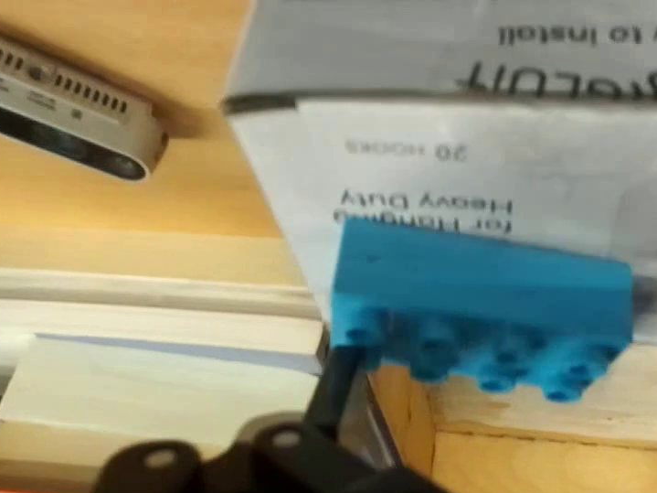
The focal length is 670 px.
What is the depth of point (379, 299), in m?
0.14
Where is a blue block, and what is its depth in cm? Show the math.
Pixel: (495, 312)
Edges: (333, 290), (630, 339)
Size in pixels = sqrt((630 - 333)^2 + (339 - 290)^2) = 301 px
Physical size: about 6.3 cm
Distance = focal length * physical size / size in pixels = 670 * 6.3 / 301 = 14.0 cm
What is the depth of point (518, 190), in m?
0.13
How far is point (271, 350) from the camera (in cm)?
29.8
